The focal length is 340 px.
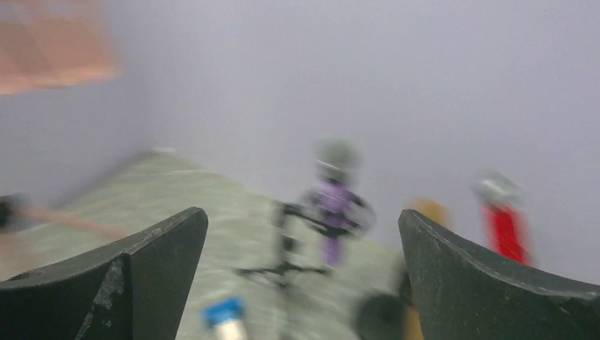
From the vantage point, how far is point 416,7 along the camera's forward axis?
0.480 metres

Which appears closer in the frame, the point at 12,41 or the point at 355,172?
the point at 12,41

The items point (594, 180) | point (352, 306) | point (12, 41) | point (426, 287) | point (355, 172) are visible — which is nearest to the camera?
point (426, 287)

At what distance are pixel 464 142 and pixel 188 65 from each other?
0.606 metres

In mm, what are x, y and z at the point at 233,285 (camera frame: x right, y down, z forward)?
(-127, 222, 653)

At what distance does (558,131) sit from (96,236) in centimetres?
88.2

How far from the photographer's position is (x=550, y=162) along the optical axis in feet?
1.596

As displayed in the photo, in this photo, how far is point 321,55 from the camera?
597mm

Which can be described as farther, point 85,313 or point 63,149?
point 63,149

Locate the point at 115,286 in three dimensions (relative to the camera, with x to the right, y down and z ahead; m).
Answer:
(-0.046, 0.029, 0.086)

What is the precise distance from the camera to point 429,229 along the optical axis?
111 millimetres

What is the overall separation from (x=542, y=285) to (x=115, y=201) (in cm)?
91.8

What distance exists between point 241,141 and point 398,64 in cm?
42.4

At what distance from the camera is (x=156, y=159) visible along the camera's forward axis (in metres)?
0.968

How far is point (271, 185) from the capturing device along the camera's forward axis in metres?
0.845

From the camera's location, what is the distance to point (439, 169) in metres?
0.592

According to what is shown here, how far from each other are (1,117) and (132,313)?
81.7cm

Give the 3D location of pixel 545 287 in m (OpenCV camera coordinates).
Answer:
(0.045, 0.022, 0.060)

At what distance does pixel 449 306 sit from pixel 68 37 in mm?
407

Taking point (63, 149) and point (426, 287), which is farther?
point (63, 149)

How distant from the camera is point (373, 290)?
2.106ft

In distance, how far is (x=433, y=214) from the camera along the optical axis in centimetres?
40.4

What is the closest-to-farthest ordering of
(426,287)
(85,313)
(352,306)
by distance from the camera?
(85,313) → (426,287) → (352,306)
